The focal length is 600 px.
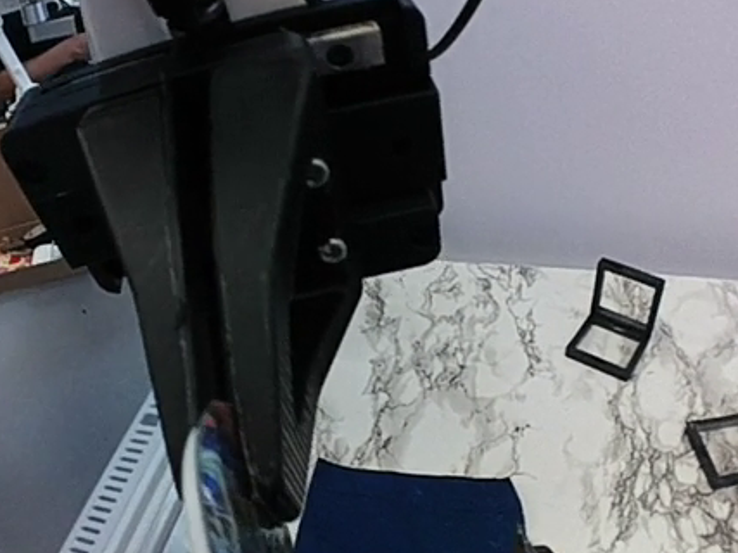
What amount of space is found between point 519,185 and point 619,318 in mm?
216

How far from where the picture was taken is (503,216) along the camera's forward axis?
0.73 m

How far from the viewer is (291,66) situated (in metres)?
0.11

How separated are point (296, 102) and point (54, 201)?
0.07 m

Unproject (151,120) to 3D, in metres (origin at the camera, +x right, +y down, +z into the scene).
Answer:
(-0.042, -0.030, 0.107)

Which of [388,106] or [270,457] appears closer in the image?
[270,457]

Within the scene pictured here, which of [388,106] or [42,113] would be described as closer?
[42,113]

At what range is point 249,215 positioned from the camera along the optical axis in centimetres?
9.5

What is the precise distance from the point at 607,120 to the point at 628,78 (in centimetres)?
5.6

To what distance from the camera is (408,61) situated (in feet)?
0.46

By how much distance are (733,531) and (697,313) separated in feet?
0.92

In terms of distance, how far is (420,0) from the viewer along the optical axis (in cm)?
60.3

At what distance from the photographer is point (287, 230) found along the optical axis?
0.10 m

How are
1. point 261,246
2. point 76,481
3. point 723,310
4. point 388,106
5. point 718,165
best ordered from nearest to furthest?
point 261,246 < point 388,106 < point 76,481 < point 723,310 < point 718,165

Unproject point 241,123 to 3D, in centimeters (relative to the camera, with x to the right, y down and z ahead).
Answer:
(-2.3, -2.8, 10.4)

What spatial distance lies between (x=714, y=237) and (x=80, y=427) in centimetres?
77.4

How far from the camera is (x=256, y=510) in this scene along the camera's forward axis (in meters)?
0.07

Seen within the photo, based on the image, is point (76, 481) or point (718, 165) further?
point (718, 165)

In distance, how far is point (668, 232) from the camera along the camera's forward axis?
0.70m

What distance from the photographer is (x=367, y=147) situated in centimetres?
14.7

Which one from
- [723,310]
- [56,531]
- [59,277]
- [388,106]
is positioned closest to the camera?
[388,106]

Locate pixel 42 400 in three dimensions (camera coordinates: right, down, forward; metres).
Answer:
(-0.336, 0.126, 0.541)

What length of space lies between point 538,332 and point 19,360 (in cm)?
57.0
